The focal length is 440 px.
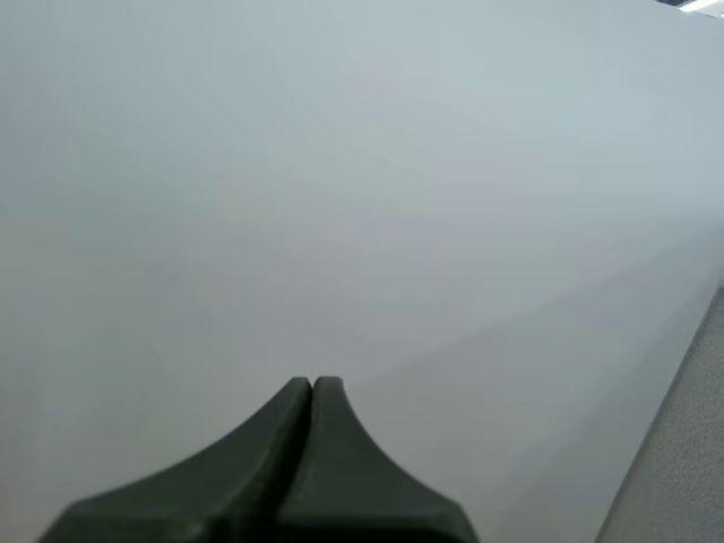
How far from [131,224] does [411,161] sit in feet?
0.868

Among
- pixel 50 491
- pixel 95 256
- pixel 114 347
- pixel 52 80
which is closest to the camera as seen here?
pixel 52 80

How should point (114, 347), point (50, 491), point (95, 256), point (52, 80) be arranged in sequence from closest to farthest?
point (52, 80)
point (95, 256)
point (114, 347)
point (50, 491)

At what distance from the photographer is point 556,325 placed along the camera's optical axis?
45.7 cm

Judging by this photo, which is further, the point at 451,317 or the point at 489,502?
the point at 489,502

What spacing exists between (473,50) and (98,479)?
0.601 m

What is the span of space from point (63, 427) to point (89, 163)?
0.296 metres

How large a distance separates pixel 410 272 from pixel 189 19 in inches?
11.29

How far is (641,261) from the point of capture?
437 millimetres

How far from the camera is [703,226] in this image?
427mm

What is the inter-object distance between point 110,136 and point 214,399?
0.917ft

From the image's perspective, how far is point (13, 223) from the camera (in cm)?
40.0

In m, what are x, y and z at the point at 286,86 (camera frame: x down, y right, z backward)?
(-0.160, -0.066, -0.369)

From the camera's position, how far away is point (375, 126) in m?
0.383

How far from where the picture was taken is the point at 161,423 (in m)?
0.481

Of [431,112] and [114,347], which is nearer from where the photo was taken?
[431,112]

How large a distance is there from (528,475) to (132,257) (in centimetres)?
50.3

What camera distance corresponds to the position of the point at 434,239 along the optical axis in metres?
0.421

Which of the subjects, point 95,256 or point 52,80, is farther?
point 95,256

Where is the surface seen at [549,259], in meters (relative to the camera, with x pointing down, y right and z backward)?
(-0.016, 0.182, -0.432)

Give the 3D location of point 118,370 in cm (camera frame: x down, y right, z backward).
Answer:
(9.9, -25.9, -45.7)

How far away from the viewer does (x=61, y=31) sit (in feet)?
1.144

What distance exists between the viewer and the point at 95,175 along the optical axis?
389 mm
